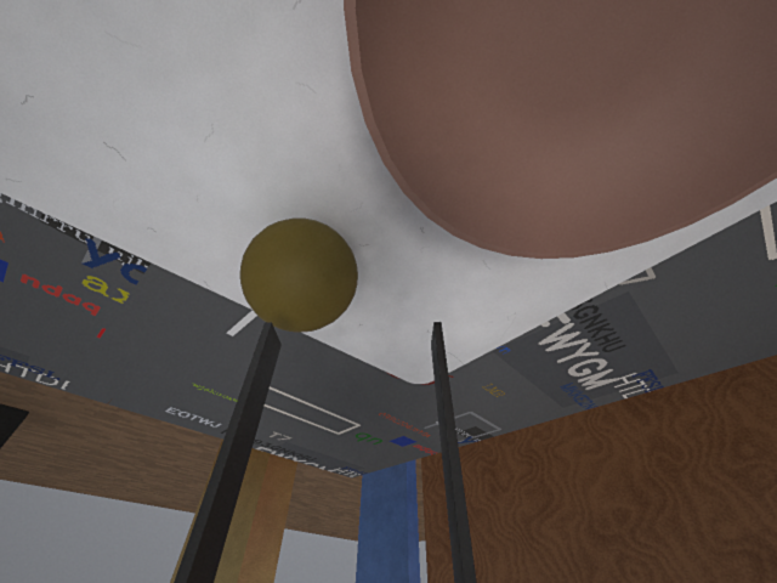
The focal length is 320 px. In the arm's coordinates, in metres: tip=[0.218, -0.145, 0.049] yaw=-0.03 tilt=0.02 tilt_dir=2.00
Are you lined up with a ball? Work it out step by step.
Ball: pixel (299, 275)
Spot straight below the gripper: (365, 233)
Offset right in the image: about -0.023 m
Offset up in the image: about 0.013 m (as if seen from straight overhead; perspective puts the point's pixel below the landing spot)
Image right, in the arm's axes = (cos(yaw), sin(yaw)) = (cos(-0.03), sin(-0.03)) = (1.000, -0.030)
Image up, in the arm's axes = (-sin(yaw), cos(yaw)) = (0.030, 1.000)
Move = offset right * image right + offset up * image up = -0.023 * (1.000, -0.030) + 0.013 * (0.030, 1.000) = (-0.023, 0.014) m
Goal = tip + move = (0.218, -0.145) + (-0.023, 0.014) = (0.195, -0.131) m
Distance to move = sqrt((-0.023)^2 + 0.014^2) = 0.027 m
Lined up (within 0.02 m)? 0.027 >= 0.02, so no
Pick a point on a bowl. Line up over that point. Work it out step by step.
Bowl: pixel (568, 114)
Spot straight below the gripper: (365, 233)
Offset right in the image: about 0.087 m
Offset up in the image: about 0.061 m
Image right, in the arm's axes = (cos(yaw), sin(yaw)) = (cos(-0.03), sin(-0.03)) = (1.000, -0.030)
Image up, in the arm's axes = (-sin(yaw), cos(yaw)) = (0.030, 1.000)
Move = offset right * image right + offset up * image up = 0.087 * (1.000, -0.030) + 0.061 * (0.030, 1.000) = (0.089, 0.058) m
Goal = tip + move = (0.218, -0.145) + (0.089, 0.058) = (0.307, -0.087) m
Distance to move = sqrt(0.089^2 + 0.058^2) = 0.106 m
Lined up to begin with (within 0.02 m)? 0.106 >= 0.02, so no
